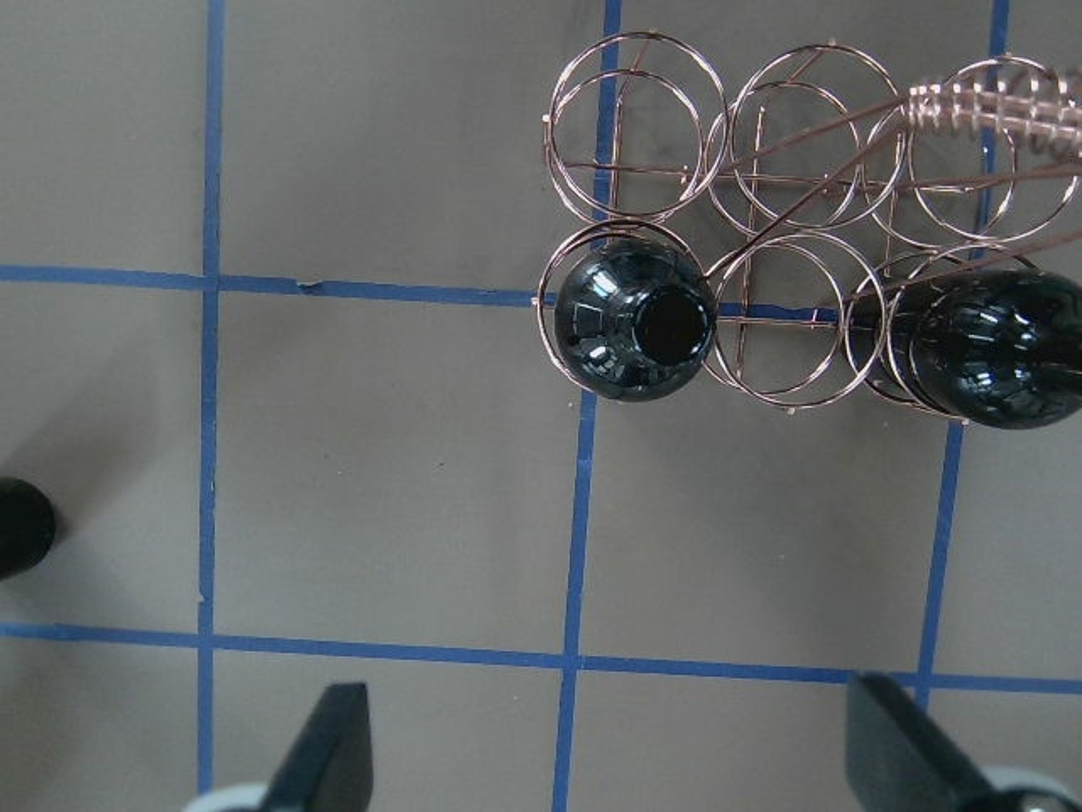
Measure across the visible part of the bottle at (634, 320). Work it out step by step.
True size ~ 7.2 cm
Edges: (634, 237), (634, 400)
Size in pixels = 400 - 237 = 163 px
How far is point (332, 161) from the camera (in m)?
0.49
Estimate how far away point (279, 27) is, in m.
0.48
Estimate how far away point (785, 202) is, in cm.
49.3
